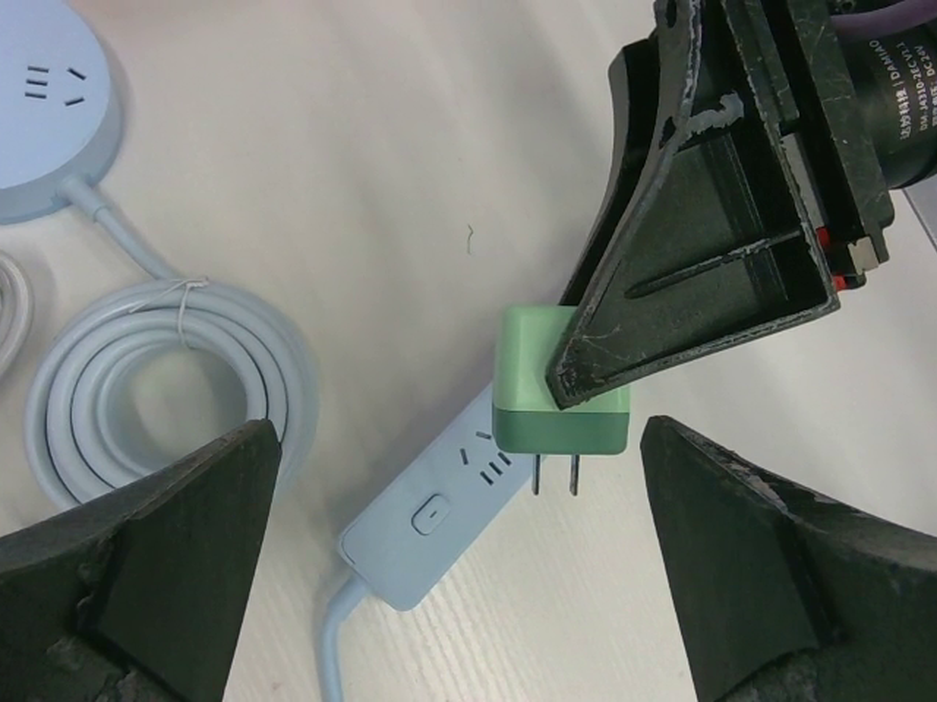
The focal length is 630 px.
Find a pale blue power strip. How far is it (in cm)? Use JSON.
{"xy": [425, 518], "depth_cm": 27.1}
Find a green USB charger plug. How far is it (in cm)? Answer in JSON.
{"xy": [538, 430], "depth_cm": 19.2}
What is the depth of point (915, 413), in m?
0.433
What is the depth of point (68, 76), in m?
0.267
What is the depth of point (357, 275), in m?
0.320
